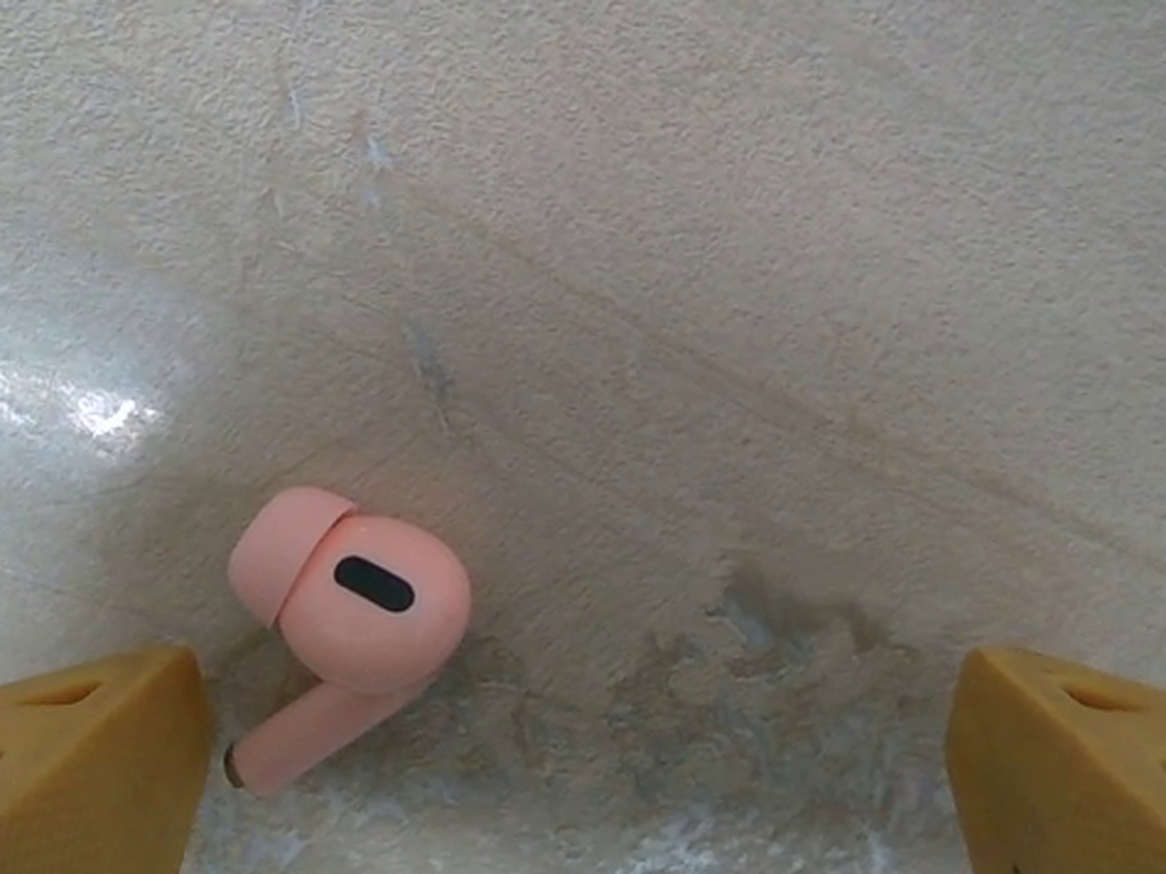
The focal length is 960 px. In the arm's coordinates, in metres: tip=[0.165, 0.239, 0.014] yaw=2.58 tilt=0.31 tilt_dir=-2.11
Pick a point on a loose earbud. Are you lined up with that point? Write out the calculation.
Loose earbud: pixel (344, 622)
Spot straight below the gripper: (590, 698)
Error right in the image: about -0.022 m
Error up in the image: about 0.012 m
Image right, in the arm's axes = (cos(yaw), sin(yaw)) = (cos(2.58), sin(2.58)) = (-0.846, 0.533)
Image up, in the arm's axes = (-sin(yaw), cos(yaw)) = (-0.533, -0.846)
Move = error right * image right + error up * image up = -0.022 * (-0.846, 0.533) + 0.012 * (-0.533, -0.846) = (0.012, -0.022) m
New position = tip + move = (0.165, 0.239) + (0.012, -0.022) = (0.177, 0.217) m
Length of the move = sqrt(0.012^2 + (-0.022)^2) = 0.025 m
Lined up (within 0.02 m)? 0.025 >= 0.02, so no
